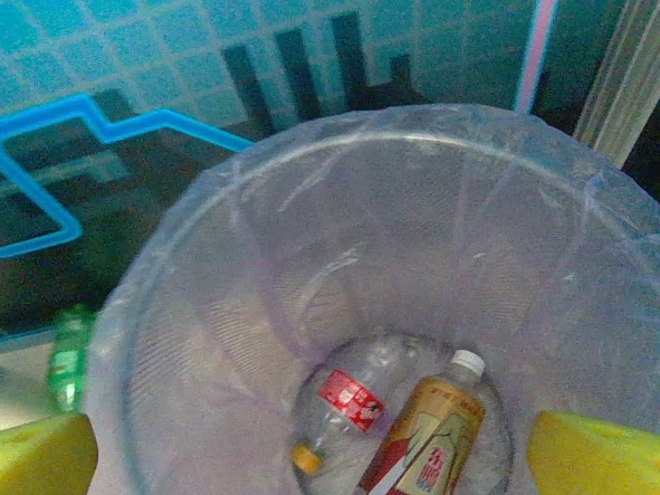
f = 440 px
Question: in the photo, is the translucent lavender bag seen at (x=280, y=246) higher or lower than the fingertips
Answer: higher

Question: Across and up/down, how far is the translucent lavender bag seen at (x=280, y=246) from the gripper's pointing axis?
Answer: 0.019 meters to the left and 0.050 meters down

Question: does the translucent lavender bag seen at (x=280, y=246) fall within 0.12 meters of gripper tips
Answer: nope

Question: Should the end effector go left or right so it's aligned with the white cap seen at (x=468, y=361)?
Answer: right

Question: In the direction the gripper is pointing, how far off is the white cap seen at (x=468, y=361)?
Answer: around 0.267 meters

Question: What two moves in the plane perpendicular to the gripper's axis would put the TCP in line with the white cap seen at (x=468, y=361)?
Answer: 0.153 meters to the right and 0.187 meters down

